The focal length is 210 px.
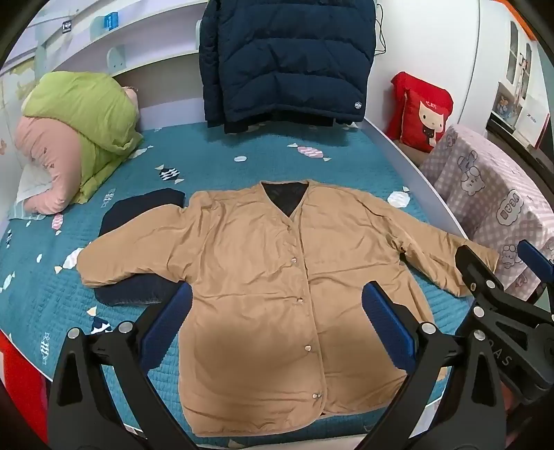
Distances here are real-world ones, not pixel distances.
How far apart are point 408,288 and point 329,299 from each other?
0.16m

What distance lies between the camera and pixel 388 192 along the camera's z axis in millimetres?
581

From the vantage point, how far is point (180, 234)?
0.38m

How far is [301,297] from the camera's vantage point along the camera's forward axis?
0.35m

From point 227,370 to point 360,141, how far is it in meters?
0.89

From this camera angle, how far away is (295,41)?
46.0 centimetres

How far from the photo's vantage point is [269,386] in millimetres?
244

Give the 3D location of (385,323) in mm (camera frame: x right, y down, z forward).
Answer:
(50, 46, 81)

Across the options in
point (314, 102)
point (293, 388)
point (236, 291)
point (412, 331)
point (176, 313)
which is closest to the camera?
point (412, 331)

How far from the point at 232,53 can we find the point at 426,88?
100.7cm

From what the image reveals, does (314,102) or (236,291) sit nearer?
(236,291)

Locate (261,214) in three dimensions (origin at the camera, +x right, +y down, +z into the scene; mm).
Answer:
(-36, -21, 486)

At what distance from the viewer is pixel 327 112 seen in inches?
24.01

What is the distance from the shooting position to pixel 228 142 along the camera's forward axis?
767 mm

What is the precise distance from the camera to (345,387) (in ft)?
0.77

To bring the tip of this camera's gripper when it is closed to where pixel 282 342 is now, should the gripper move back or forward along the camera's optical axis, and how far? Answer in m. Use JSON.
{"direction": "forward", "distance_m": 0.163}

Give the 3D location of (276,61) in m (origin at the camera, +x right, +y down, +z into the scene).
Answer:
(-0.003, -0.499, 0.516)

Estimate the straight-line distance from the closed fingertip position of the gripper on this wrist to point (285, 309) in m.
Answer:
0.23

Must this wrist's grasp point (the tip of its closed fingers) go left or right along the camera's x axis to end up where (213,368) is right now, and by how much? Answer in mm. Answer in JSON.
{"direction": "left", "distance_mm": 96}

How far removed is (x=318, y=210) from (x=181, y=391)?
463 mm

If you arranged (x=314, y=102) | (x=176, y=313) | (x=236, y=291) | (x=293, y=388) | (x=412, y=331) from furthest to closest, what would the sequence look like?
(x=314, y=102) > (x=236, y=291) > (x=293, y=388) > (x=176, y=313) > (x=412, y=331)

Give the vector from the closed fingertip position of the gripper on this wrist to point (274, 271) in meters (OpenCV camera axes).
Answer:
(-0.004, 0.055, 0.255)

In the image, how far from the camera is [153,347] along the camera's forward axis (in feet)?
0.21

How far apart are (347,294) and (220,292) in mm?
224

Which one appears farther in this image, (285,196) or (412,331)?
(285,196)

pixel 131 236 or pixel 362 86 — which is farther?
pixel 362 86

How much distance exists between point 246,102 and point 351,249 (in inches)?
20.65
